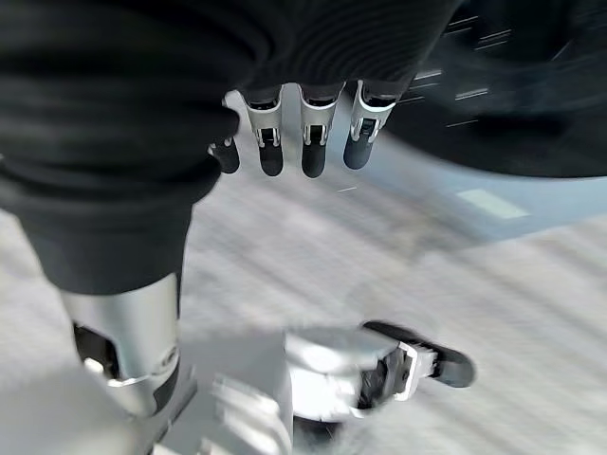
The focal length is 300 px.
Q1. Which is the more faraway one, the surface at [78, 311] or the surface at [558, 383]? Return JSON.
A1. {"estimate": "surface at [558, 383]"}

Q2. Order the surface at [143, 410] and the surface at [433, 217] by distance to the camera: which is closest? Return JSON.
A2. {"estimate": "surface at [143, 410]"}

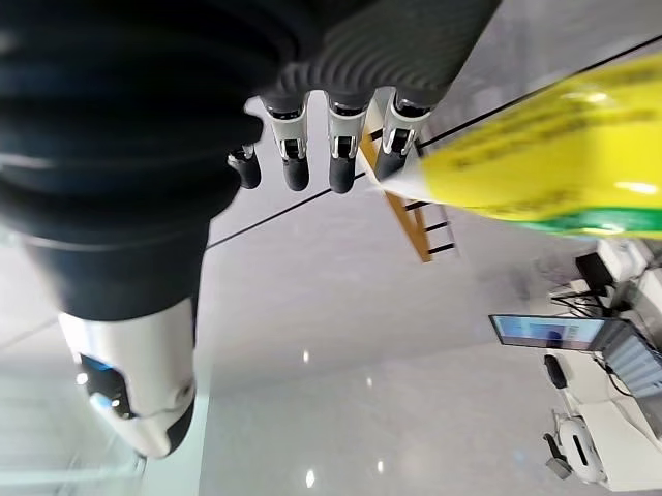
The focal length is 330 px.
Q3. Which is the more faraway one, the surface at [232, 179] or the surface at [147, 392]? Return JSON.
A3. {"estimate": "surface at [147, 392]"}

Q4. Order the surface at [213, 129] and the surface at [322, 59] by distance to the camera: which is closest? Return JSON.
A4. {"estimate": "surface at [213, 129]"}

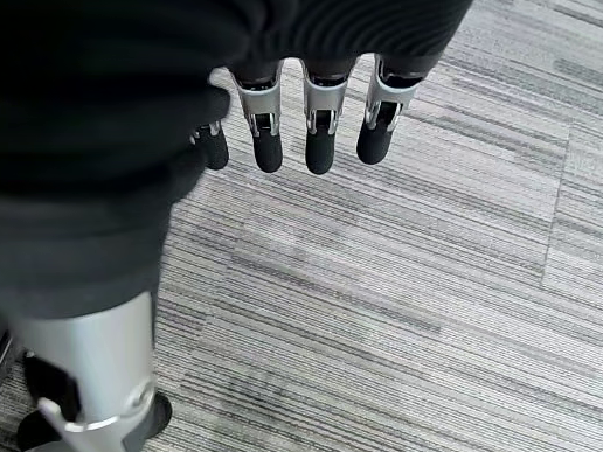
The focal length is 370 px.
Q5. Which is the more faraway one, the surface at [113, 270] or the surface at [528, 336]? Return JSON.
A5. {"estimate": "surface at [528, 336]"}

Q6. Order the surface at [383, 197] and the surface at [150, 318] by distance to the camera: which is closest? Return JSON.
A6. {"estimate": "surface at [150, 318]"}

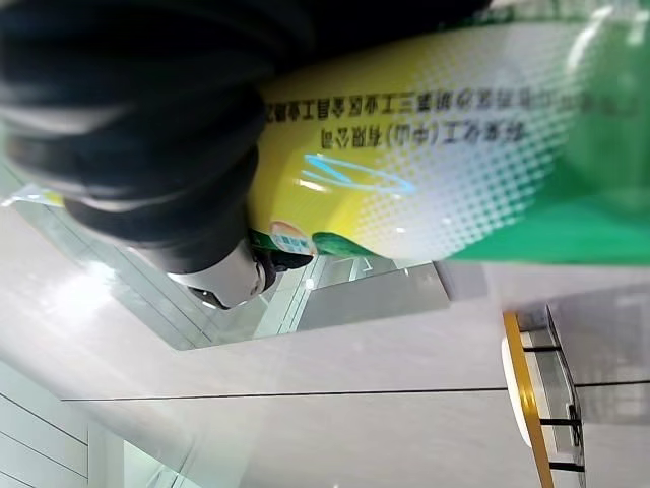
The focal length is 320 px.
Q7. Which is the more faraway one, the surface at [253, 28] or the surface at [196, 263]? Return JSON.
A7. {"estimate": "surface at [196, 263]"}

